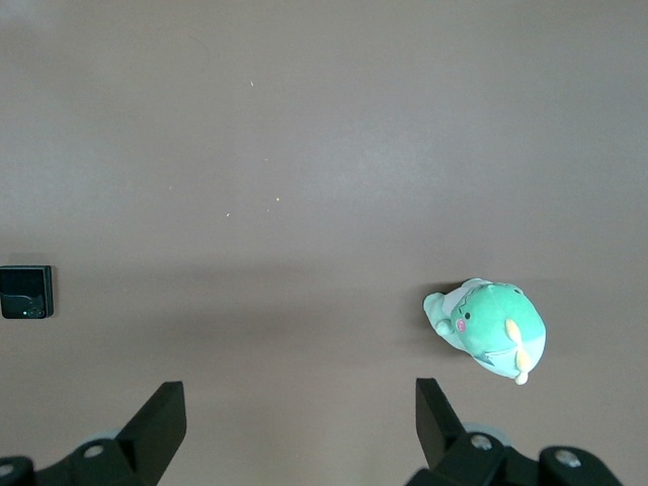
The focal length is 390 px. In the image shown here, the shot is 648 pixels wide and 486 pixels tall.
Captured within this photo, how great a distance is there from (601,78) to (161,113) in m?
0.676

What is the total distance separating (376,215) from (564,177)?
30.1 cm

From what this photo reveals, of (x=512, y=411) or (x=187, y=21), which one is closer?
(x=187, y=21)

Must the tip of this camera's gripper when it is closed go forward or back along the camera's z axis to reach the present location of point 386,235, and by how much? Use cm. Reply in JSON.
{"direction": "forward", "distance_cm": 45.4}

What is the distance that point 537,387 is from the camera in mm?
645

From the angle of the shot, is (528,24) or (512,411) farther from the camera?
(512,411)

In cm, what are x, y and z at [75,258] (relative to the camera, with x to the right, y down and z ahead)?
(-39.9, 2.2, 61.8)

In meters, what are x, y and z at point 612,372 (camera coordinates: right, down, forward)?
(0.473, 0.211, 0.642)

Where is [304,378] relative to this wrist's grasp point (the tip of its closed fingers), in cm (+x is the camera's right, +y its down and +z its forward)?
(-2.5, 15.9, 47.7)

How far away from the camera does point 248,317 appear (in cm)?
63.0

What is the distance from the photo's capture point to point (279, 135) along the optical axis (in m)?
0.601

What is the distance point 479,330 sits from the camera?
459mm

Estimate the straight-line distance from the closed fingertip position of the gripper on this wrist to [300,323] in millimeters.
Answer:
474

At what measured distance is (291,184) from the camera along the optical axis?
60.9 cm

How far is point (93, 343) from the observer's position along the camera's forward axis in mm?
633

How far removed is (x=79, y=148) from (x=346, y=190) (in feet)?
1.374

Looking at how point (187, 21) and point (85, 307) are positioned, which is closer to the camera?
point (187, 21)

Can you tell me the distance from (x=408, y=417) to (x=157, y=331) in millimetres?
436

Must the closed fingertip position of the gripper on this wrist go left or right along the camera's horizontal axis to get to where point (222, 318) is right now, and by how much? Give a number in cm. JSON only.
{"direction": "left", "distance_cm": 15.7}

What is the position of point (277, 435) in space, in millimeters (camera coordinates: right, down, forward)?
(-81, 320, 651)

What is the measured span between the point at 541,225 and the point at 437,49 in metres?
0.317

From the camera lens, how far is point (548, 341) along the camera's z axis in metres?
0.637

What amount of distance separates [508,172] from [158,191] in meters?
0.547

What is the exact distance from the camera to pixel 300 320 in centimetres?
63.1

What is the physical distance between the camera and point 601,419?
2.135ft
